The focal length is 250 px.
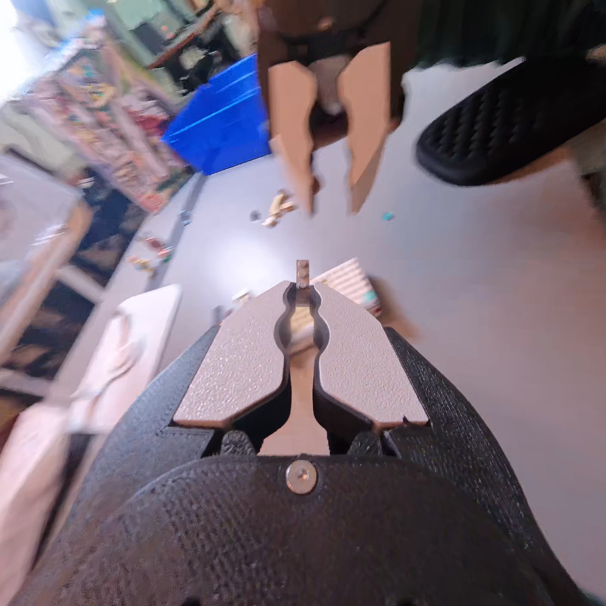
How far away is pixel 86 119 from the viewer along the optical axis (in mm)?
485

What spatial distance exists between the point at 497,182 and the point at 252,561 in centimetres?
34.0

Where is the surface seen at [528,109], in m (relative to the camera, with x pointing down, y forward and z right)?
(-0.196, 0.257, 0.228)

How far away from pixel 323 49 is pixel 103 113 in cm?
56.3

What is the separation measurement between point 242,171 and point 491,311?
510mm

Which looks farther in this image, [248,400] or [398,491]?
[248,400]

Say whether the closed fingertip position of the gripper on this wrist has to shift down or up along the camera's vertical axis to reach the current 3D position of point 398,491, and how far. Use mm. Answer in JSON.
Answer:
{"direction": "down", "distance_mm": 45}

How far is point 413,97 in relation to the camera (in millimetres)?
387

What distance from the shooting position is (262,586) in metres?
0.038

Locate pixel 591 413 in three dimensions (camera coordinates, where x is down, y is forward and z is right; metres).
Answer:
(0.068, 0.156, 0.177)

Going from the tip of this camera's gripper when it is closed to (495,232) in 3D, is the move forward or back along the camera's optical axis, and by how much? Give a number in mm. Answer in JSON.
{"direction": "forward", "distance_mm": 91}

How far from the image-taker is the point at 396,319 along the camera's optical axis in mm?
239

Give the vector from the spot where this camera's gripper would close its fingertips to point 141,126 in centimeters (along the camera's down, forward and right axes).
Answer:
(-36.3, 39.1, -34.0)

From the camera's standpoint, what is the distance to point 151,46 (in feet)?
9.096

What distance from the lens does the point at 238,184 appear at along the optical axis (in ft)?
1.675

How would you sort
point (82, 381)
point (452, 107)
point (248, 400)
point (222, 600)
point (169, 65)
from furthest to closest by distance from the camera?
point (169, 65)
point (82, 381)
point (452, 107)
point (248, 400)
point (222, 600)

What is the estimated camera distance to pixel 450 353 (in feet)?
0.676

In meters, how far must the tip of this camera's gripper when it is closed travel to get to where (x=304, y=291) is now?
0.005

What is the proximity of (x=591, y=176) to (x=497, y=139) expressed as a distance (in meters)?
0.085

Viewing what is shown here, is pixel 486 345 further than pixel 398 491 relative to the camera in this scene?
Yes

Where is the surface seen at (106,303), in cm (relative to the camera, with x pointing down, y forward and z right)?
(0.0, 52.6, -40.6)

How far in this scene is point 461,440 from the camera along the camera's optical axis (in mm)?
60

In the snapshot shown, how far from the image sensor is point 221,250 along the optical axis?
427 millimetres

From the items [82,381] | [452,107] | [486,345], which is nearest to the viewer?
[486,345]

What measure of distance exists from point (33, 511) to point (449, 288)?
0.525 metres

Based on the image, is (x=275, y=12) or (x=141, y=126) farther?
(x=141, y=126)

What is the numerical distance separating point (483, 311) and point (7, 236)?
48.0cm
